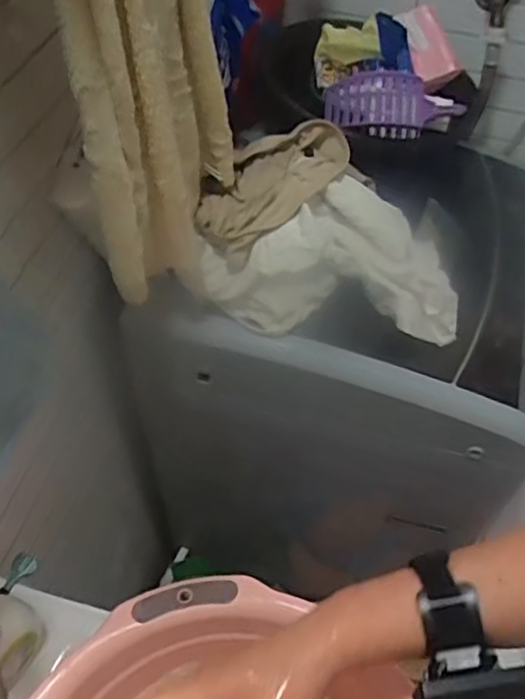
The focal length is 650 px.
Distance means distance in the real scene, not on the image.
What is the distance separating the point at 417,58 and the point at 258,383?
48.5 cm

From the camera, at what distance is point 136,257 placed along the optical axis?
57.9 cm

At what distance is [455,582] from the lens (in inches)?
15.61

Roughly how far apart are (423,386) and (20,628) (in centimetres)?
46.4

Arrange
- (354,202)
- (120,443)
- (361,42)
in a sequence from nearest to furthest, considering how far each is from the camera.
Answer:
1. (354,202)
2. (361,42)
3. (120,443)

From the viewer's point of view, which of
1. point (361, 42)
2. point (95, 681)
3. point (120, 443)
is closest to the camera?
point (95, 681)

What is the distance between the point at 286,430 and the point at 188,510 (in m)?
0.481

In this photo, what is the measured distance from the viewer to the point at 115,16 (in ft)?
1.440

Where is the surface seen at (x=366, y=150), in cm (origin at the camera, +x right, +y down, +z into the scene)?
(12.5, -23.9, 78.4)

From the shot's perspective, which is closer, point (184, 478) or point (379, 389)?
point (379, 389)

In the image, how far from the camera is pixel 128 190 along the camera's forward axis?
0.532m

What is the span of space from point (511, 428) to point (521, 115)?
53.6cm

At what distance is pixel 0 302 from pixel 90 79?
0.175 meters

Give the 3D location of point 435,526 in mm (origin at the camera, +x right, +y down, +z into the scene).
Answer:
(256, 262, 935)

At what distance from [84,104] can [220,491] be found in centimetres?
86.5

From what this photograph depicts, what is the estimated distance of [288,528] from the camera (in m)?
1.267

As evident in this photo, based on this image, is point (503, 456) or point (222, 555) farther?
point (222, 555)

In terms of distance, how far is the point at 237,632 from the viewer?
53.3 cm

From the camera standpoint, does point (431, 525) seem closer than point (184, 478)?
Yes

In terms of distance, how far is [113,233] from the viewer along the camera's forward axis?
1.830ft

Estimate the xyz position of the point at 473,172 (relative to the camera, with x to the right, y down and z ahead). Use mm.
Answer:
(291, -245, 894)

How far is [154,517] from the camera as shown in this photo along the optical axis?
1.208 meters

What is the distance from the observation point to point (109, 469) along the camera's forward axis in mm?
1099
